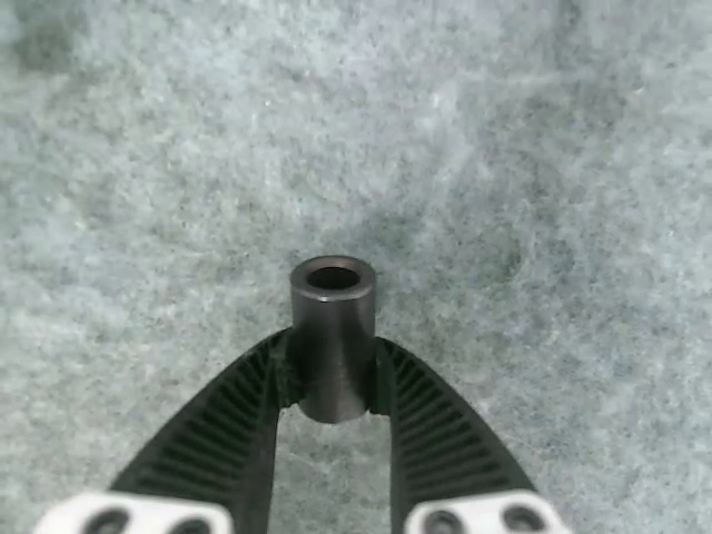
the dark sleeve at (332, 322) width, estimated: 0.7 inches
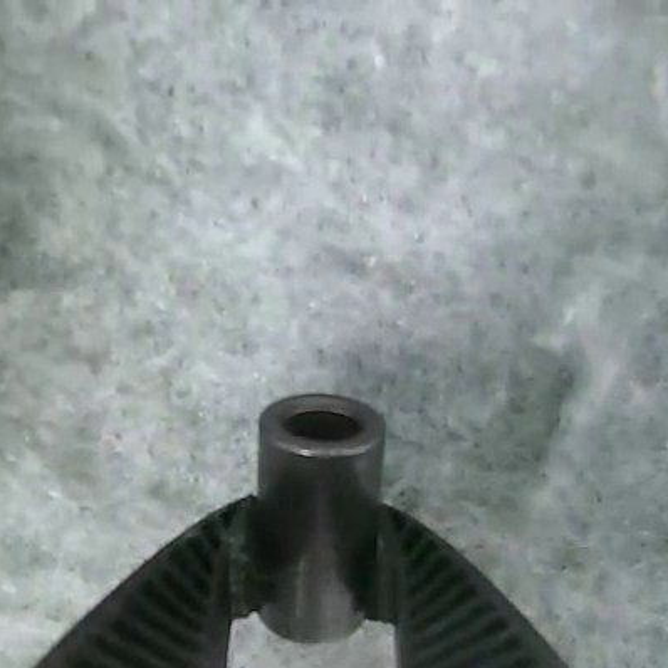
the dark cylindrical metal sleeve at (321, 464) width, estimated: 0.8 inches
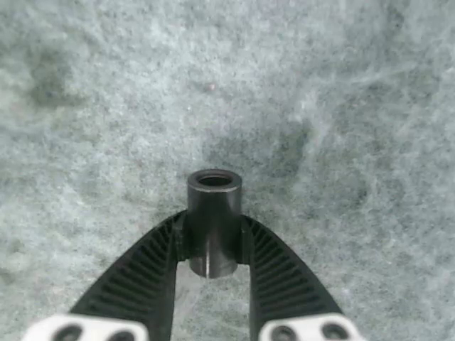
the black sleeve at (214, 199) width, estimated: 0.8 inches
